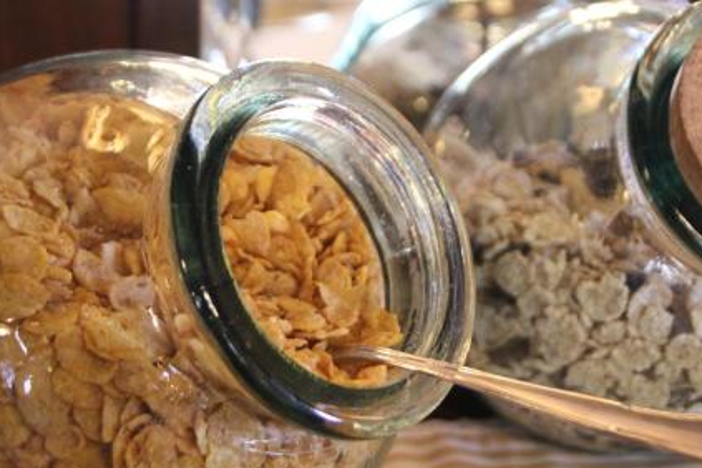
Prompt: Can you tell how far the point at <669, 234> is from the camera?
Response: 647 mm

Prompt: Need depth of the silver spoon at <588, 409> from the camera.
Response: 538 mm

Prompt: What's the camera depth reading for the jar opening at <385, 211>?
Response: 617 mm

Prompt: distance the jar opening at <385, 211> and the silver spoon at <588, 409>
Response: 121 mm

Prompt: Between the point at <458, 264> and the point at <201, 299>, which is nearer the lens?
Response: the point at <201, 299>

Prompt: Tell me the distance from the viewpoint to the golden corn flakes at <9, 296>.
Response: 547 mm

